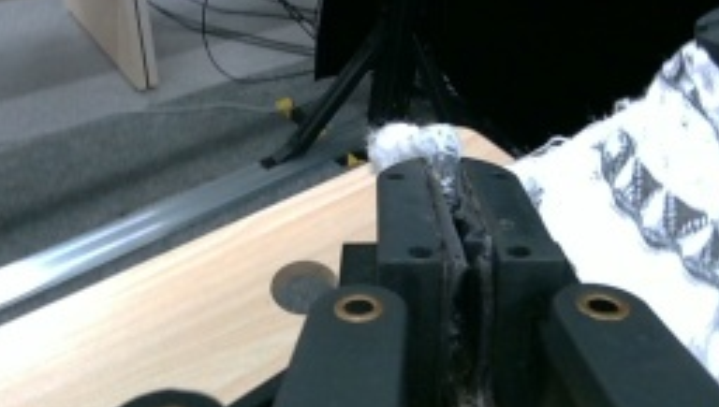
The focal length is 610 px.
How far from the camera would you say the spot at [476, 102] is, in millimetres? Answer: around 1397 mm
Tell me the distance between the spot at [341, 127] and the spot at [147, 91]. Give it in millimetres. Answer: around 557 mm
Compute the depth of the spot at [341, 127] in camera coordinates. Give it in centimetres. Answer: around 165.6 cm
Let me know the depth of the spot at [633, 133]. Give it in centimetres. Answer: around 14.0 cm
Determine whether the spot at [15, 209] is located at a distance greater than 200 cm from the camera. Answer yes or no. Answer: no
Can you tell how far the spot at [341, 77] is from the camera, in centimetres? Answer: around 146.1 cm
